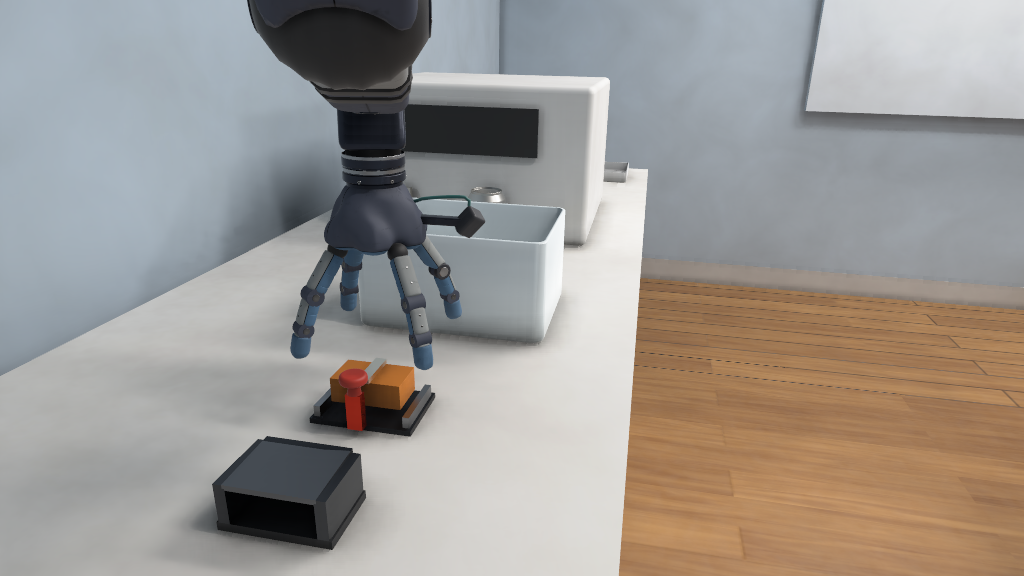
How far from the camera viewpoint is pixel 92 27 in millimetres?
957

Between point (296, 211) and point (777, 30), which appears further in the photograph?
point (777, 30)

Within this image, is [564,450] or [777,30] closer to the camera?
[564,450]

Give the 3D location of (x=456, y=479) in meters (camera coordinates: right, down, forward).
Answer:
(-0.051, 0.174, 0.594)

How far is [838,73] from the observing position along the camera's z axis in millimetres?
3093

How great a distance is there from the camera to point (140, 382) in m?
0.750

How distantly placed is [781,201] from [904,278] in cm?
75.9

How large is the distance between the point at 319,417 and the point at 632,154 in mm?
3051

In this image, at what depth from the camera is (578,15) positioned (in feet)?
10.840

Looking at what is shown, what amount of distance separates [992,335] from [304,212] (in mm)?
3125

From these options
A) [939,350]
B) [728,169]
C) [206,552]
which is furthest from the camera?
[728,169]

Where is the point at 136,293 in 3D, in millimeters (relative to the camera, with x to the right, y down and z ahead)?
(-626, 9, 1088)

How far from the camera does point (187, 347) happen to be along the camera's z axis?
2.745 feet

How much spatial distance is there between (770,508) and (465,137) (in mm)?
1384

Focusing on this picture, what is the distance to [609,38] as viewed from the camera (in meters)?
3.311

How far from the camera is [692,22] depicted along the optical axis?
10.529 feet

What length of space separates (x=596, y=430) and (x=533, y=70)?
305.4cm

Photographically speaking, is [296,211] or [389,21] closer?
[389,21]

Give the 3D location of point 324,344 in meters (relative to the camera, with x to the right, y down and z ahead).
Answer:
(-0.245, 0.074, 0.852)

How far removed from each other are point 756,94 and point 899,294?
130.9 cm

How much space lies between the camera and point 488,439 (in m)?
0.655

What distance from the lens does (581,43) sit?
10.979 ft

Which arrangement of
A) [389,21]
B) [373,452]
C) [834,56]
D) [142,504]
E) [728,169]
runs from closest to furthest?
[389,21] → [142,504] → [373,452] → [834,56] → [728,169]
